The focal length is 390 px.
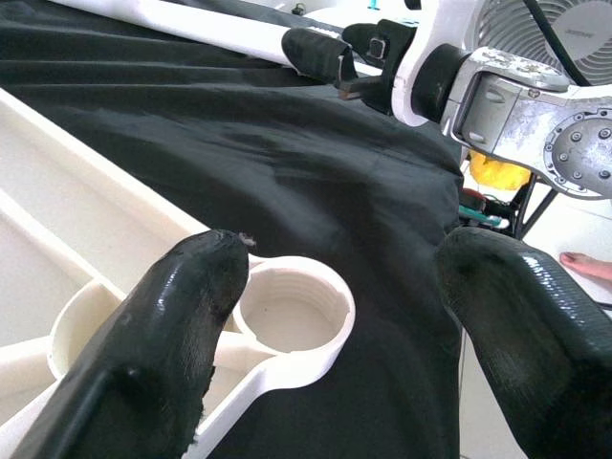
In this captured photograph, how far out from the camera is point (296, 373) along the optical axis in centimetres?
17.5

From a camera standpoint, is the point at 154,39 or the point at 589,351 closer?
the point at 589,351

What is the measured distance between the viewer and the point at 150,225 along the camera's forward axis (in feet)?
0.735

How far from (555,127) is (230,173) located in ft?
0.708

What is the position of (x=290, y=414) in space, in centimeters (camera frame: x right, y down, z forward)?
(-0.9, 8.5, 17.9)

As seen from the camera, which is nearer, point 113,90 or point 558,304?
point 558,304

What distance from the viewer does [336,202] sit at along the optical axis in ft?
0.962

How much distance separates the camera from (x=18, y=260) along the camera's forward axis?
203 millimetres

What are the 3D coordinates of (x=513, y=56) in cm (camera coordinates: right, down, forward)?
(11.9, -10.0, 22.2)

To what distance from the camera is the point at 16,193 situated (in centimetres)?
23.7

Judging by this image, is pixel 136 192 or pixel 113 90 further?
pixel 113 90

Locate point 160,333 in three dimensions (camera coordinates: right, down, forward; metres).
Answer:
(-0.023, 0.016, 0.061)

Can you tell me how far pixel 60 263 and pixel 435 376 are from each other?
209mm

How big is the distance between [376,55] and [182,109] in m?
0.195

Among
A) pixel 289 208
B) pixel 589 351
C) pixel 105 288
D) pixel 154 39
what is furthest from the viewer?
pixel 154 39

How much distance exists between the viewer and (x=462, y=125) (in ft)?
0.773

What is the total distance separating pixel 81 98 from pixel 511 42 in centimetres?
38.3

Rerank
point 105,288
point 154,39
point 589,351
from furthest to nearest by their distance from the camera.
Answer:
point 154,39, point 105,288, point 589,351

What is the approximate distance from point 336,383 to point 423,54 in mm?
197

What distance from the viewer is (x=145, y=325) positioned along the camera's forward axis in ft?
0.201

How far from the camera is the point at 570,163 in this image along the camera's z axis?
20.2 cm

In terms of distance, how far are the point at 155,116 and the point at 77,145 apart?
11.5 cm

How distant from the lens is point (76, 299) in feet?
0.566
